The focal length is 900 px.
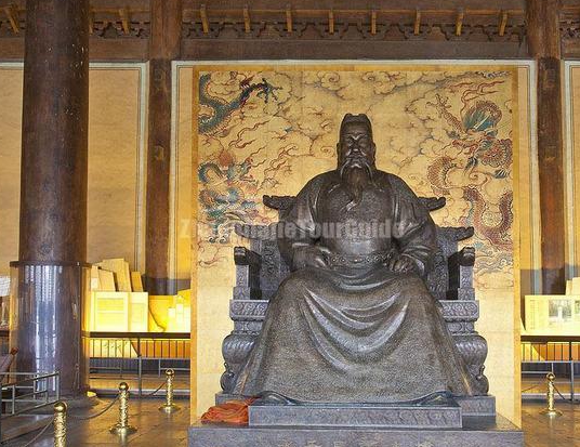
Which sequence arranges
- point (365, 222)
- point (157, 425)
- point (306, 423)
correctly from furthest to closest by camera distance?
point (157, 425) → point (365, 222) → point (306, 423)

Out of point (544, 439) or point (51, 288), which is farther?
point (51, 288)

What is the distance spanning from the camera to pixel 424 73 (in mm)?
8386

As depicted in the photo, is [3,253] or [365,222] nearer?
[365,222]

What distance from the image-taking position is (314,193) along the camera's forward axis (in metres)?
5.64

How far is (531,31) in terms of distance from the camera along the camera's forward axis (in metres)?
11.7

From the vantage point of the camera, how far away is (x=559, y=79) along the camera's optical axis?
1172 centimetres

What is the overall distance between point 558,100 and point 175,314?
18.5 feet

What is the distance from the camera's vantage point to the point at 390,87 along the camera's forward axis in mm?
8342

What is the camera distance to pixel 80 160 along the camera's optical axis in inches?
304

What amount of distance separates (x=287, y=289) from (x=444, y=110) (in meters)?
3.30

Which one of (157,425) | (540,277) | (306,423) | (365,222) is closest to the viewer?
(306,423)

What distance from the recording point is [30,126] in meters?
7.57

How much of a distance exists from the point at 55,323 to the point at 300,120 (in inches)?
111

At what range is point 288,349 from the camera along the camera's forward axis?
4.62 meters

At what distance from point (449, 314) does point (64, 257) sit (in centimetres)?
373

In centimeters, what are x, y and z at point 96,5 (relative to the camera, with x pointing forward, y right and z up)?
(1177, -254, 286)

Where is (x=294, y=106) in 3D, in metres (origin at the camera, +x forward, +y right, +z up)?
(8.42, 0.05, 1.10)

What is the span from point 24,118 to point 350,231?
3.60 metres

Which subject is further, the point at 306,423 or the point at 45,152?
the point at 45,152

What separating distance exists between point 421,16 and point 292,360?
8.18 metres

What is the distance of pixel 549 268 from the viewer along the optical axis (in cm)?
1138

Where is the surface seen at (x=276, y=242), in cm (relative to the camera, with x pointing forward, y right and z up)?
(576, -9, -12)
